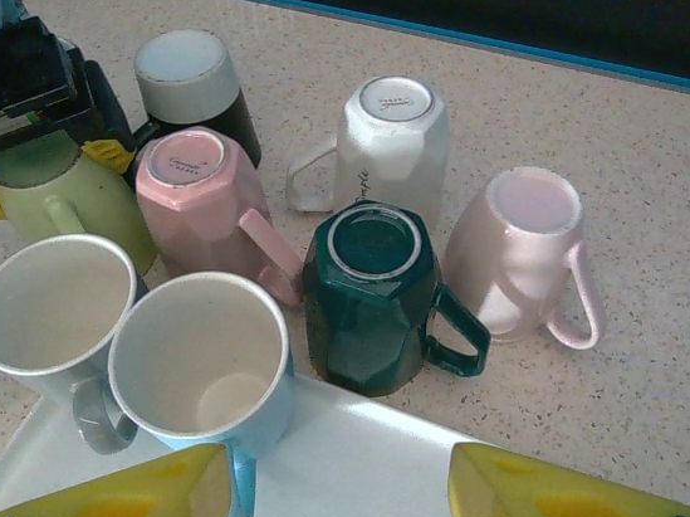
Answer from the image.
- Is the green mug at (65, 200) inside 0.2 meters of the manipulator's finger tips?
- No.
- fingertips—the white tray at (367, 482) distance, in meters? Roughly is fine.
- About 0.21 meters.
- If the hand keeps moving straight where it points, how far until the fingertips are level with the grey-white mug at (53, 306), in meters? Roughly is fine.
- Close to 0.17 meters.
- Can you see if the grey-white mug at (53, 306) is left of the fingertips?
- Yes.
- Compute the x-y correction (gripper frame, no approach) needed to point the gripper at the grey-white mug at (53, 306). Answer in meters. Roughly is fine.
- It's 0.16 meters to the left and 0.06 meters down.
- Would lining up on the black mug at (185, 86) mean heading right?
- No.
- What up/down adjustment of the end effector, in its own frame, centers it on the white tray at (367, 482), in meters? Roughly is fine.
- The up/down offset of the white tray at (367, 482) from the tool axis, in the tool frame, is 0.16 meters down.
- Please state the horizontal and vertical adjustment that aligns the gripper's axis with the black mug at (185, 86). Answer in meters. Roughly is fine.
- In the gripper's own frame, pointing the fingers straight at the black mug at (185, 86) calls for a shift of 0.10 meters to the left and 0.05 meters up.
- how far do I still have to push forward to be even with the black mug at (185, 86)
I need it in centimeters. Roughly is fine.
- I'd say 30 centimeters.
